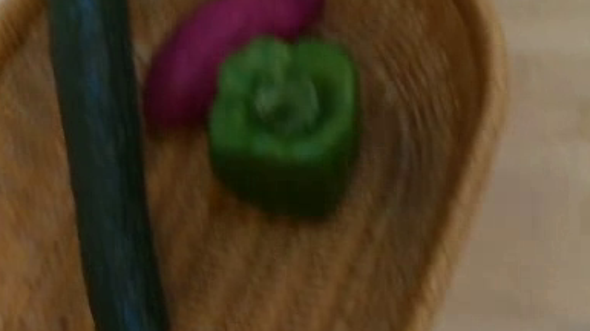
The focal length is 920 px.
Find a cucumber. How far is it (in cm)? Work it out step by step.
Position in the image: (92, 57)
Opposite edges: (73, 192), (144, 185)
Span in the image = sqrt((144 - 73)^2 + (192 - 185)^2) = 71 px
Real span: about 3.4 cm
Depth = focal length * real span / span in the image = 920 * 3.4 / 71 = 44.1 cm
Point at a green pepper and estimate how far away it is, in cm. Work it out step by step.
Position in the image: (285, 108)
Opposite edges: (278, 213), (289, 43)
Span in the image = sqrt((289 - 278)^2 + (213 - 43)^2) = 170 px
Real span: about 8.2 cm
Depth = focal length * real span / span in the image = 920 * 8.2 / 170 = 44.4 cm
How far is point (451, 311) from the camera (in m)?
0.443
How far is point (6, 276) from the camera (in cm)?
48.6
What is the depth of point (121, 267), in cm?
43.0
